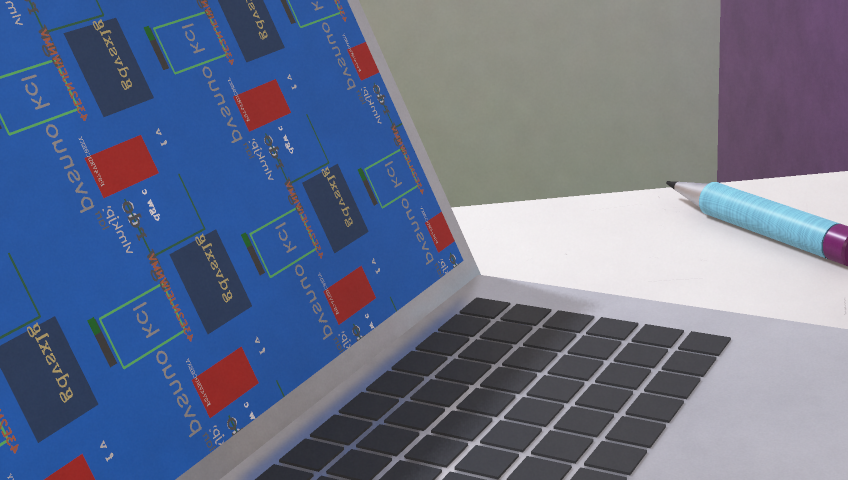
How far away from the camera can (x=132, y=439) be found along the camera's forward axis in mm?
418

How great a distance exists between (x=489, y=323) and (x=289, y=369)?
0.10 metres

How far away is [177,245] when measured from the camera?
456 mm

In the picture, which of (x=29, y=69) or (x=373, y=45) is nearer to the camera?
(x=29, y=69)

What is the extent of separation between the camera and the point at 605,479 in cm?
42.6

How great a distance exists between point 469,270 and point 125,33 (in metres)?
0.20

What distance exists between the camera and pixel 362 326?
0.52 m

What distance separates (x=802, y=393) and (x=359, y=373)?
0.16m

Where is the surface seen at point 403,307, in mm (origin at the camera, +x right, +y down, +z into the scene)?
(-8, 28, 548)

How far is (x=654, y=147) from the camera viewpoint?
116.95 inches

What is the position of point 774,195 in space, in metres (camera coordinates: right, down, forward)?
(0.187, -0.024, 0.710)

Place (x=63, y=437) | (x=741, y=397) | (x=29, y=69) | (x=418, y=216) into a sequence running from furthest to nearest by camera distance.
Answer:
(x=418, y=216)
(x=741, y=397)
(x=29, y=69)
(x=63, y=437)

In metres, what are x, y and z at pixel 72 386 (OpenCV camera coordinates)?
(-0.107, 0.044, 0.405)

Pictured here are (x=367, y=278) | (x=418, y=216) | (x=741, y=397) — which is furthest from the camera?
(x=418, y=216)

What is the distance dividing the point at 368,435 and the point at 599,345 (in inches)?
4.24

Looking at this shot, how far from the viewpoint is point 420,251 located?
0.57 metres

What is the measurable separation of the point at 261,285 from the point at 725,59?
186.6 cm

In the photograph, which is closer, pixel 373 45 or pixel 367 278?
pixel 367 278

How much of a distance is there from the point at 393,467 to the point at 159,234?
0.364 feet

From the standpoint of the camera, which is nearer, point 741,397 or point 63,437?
point 63,437

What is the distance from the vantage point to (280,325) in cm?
48.6

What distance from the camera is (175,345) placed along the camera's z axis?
0.44 m

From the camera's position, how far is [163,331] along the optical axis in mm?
440
